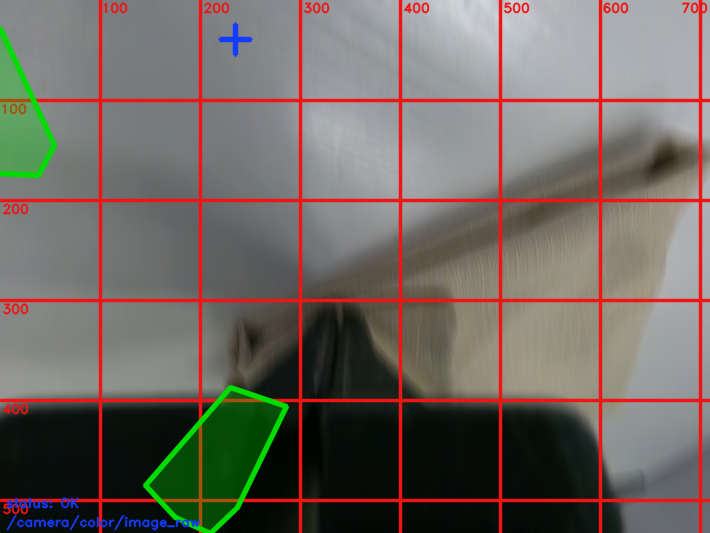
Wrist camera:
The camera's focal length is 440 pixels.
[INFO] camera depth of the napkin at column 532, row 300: 17.8cm.
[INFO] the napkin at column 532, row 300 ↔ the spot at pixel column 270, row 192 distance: 12.0cm.
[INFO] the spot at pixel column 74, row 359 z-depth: 13.4cm.
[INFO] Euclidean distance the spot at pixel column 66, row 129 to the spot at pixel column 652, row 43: 14.4cm.
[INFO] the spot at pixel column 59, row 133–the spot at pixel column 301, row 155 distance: 5.1cm.
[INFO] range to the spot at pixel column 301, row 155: 10.7cm.
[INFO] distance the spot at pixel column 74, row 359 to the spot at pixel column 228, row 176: 8.1cm.
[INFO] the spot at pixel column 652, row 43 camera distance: 11.4cm.
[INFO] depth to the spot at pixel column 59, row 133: 8.8cm.
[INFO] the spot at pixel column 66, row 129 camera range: 8.8cm.
